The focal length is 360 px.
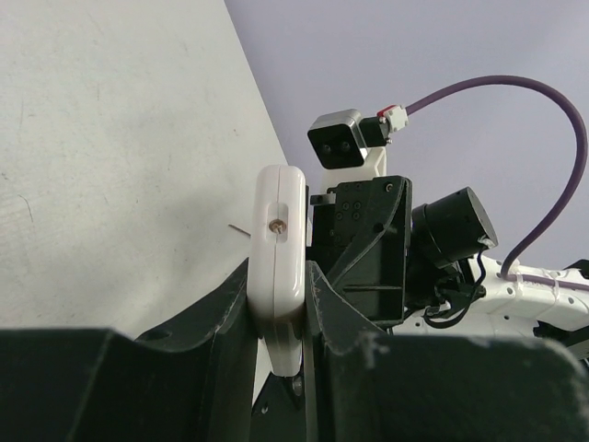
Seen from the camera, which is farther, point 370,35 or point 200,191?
point 370,35

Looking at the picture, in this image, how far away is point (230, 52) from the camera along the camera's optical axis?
0.665 m

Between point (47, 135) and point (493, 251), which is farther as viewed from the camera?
point (493, 251)

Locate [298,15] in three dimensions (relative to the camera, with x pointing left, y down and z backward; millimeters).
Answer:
(-12, -412, -706)

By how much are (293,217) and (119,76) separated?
0.357 m

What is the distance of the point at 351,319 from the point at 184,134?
1.392ft

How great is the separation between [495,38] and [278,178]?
2.328 ft

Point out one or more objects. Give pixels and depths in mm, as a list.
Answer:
- remote (278, 241): 108 mm

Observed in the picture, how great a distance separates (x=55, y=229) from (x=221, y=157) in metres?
0.287

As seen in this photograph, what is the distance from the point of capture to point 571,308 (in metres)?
0.398

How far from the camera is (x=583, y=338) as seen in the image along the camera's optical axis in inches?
16.72

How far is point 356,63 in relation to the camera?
707 mm

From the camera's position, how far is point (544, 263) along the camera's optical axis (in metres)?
0.765

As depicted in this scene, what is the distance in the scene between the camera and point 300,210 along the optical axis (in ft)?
0.373

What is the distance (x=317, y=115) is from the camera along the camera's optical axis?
2.488 feet

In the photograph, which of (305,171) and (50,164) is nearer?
(50,164)

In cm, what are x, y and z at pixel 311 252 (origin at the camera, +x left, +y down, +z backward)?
(-1.5, 2.2, -29.3)

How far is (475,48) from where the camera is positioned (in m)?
0.650
